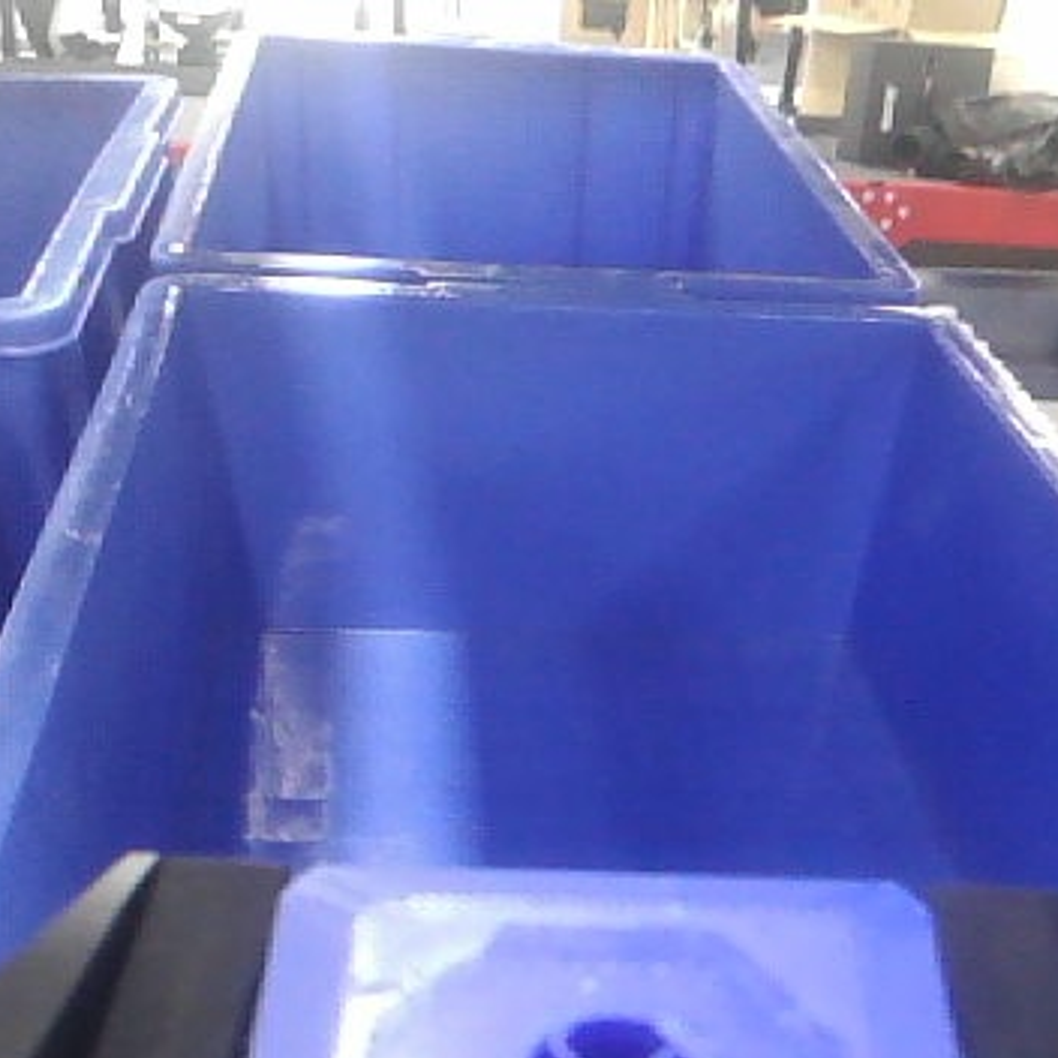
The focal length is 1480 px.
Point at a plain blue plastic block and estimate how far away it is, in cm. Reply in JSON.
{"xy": [347, 157], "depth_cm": 103.1}
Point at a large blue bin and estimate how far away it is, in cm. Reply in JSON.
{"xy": [422, 572], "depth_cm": 68.0}
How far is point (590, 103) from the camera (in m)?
1.01
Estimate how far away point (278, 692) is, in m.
0.65
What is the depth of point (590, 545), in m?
0.68
